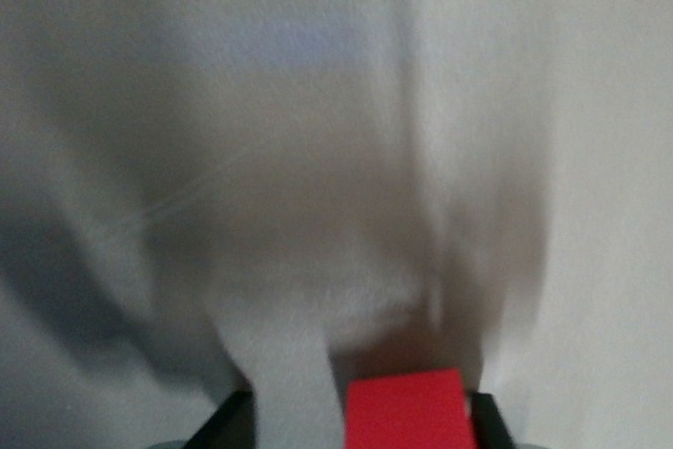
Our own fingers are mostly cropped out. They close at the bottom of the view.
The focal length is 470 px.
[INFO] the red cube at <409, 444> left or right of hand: right
